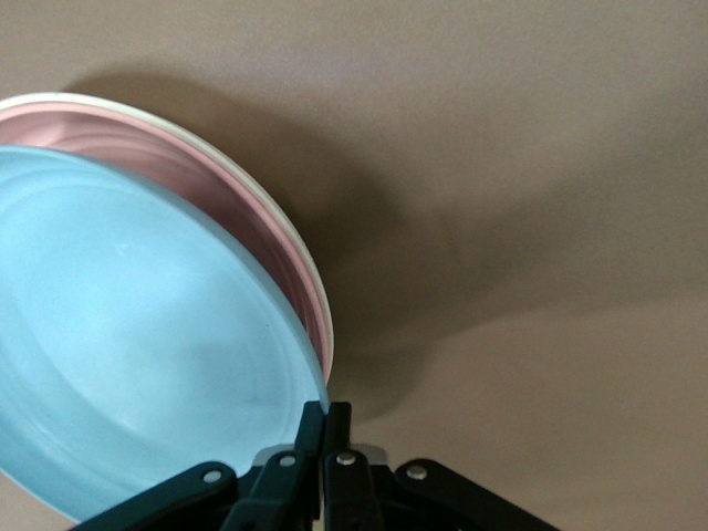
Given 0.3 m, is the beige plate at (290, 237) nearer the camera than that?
Yes
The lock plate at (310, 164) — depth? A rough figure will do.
No lock plate in view, so I can't say.
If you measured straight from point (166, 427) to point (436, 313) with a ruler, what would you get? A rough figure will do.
approx 0.14 m
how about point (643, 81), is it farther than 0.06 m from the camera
Yes
